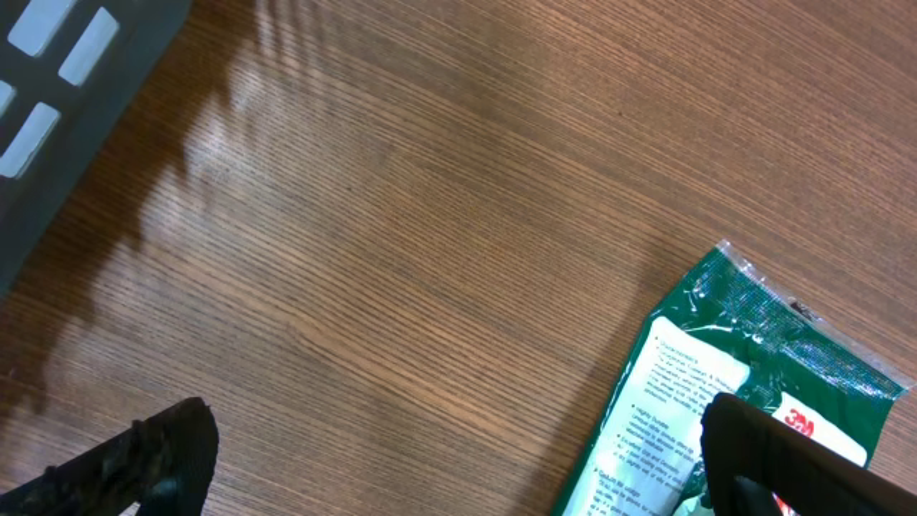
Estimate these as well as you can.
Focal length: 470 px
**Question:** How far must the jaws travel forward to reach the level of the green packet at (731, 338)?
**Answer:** Approx. 12 centimeters.

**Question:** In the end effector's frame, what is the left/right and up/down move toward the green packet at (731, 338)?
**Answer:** Right: 13 centimeters / down: 6 centimeters.

